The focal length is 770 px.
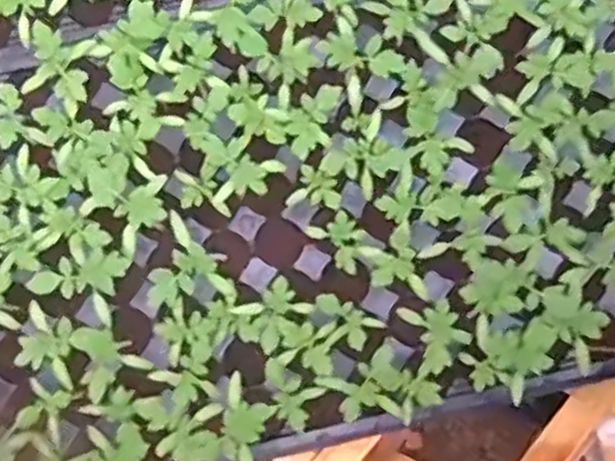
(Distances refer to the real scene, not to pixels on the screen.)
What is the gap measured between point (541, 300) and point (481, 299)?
3.3cm

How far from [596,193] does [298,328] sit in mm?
195

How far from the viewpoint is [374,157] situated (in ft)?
1.493

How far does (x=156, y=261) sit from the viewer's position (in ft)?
1.658

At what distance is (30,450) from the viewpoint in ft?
1.445

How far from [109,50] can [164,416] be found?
223 mm

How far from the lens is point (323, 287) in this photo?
0.500 meters

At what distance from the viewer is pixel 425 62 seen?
1.543ft

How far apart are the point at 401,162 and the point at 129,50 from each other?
17.9cm

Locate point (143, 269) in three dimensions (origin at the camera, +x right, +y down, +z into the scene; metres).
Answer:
(-0.107, 0.025, 0.501)

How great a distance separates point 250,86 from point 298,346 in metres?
0.165

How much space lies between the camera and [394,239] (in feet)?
1.481

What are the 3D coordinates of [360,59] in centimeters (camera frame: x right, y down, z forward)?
(3.1, -10.2, 45.8)

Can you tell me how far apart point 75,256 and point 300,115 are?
0.518 feet

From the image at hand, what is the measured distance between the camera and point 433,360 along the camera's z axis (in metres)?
0.441

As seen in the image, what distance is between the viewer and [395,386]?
0.449m

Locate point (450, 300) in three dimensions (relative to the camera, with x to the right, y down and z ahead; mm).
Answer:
(81, 40, 445)

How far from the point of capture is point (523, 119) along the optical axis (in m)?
0.465
